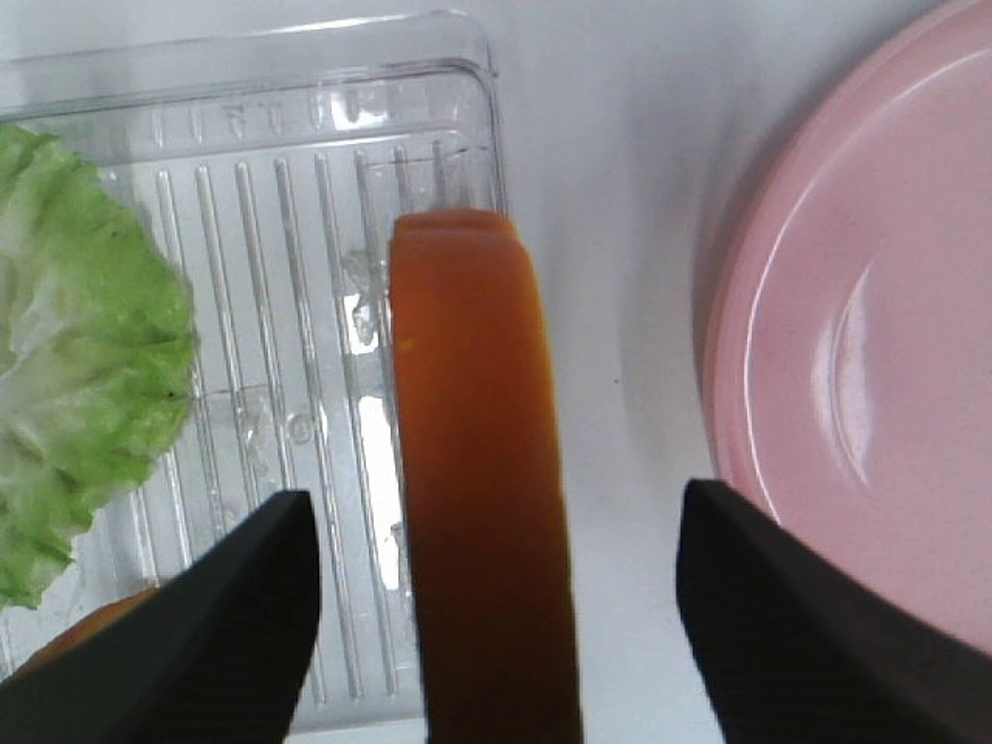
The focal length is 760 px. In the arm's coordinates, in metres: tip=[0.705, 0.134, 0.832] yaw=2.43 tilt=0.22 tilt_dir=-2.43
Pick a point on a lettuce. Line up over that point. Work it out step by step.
Lettuce: pixel (98, 341)
Where the gripper would land: (492, 539)
Offset right in the picture ≈ -0.100 m
Offset up in the picture ≈ 0.017 m
Picture right, in the arm's axes = (cos(yaw), sin(yaw)) = (cos(2.43), sin(2.43)) = (-0.757, 0.653)
Picture up, in the arm's axes = (-sin(yaw), cos(yaw)) = (-0.653, -0.757)
Move = offset right * picture right + offset up * picture up = -0.100 * (-0.757, 0.653) + 0.017 * (-0.653, -0.757) = (0.065, -0.078) m
Goal = tip + move = (0.705, 0.134) + (0.065, -0.078) = (0.770, 0.056) m
Distance to move = sqrt(0.065^2 + (-0.078)^2) = 0.102 m
Lined up before moving (within 0.02 m)? 0.102 >= 0.02, so no
